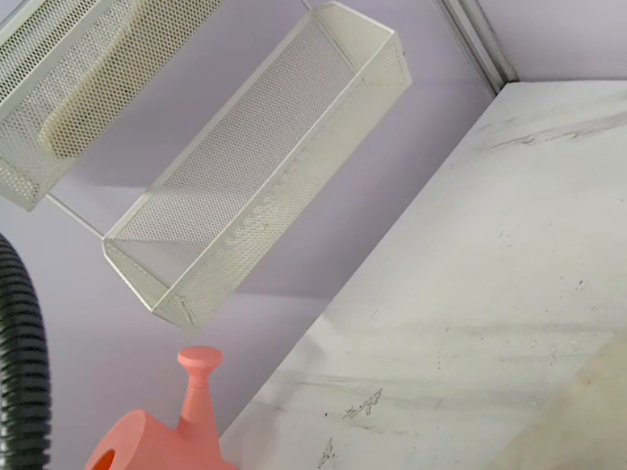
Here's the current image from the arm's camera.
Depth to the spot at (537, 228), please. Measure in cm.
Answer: 49 centimeters
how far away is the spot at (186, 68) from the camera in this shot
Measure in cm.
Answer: 60 centimeters
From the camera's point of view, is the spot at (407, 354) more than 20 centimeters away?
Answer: yes
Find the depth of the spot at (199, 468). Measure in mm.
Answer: 538 millimeters
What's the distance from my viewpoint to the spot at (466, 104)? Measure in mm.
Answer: 735 millimeters
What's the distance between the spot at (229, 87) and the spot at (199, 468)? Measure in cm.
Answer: 37 centimeters
